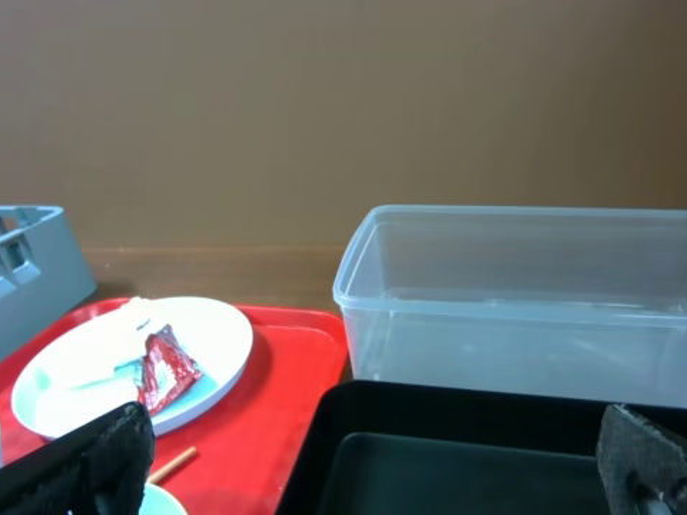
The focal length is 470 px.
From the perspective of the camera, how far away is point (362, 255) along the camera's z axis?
0.377 metres

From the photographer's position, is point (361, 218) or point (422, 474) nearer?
point (422, 474)

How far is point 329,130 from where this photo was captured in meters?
0.573

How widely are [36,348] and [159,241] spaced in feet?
0.833

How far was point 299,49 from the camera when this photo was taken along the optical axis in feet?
1.756

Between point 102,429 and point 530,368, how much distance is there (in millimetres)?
276

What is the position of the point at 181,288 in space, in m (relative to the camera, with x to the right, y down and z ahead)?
(-0.188, 0.036, 0.555)

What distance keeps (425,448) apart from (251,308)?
229 mm

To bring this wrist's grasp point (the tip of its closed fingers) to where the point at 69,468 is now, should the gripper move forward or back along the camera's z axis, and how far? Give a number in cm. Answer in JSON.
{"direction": "back", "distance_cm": 2.2}

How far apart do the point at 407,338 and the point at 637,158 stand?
0.425 meters

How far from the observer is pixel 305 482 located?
27.2 centimetres

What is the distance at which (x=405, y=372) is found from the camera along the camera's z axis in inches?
12.86

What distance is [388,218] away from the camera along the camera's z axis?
0.442 metres

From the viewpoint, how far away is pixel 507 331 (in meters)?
0.285

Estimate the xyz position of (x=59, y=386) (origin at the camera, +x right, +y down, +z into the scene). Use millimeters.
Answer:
(-232, 106, 395)

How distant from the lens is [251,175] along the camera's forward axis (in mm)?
613

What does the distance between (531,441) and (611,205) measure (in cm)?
39.1

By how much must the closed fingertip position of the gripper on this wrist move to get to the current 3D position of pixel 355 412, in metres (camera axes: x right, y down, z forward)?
(0.003, 0.074, 0.230)

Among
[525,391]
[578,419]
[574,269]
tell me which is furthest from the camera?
[574,269]

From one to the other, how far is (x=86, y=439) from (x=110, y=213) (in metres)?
0.658

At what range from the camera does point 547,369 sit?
0.297 meters

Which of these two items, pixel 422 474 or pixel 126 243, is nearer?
pixel 422 474

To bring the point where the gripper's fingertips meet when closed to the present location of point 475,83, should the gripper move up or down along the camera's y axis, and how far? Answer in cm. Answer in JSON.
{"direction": "up", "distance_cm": 23.5}

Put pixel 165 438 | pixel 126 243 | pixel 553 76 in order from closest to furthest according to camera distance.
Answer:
pixel 165 438 → pixel 553 76 → pixel 126 243

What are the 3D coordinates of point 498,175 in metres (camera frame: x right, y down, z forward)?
(0.195, -0.103, 0.568)

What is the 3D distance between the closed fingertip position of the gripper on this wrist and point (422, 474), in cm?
23.1
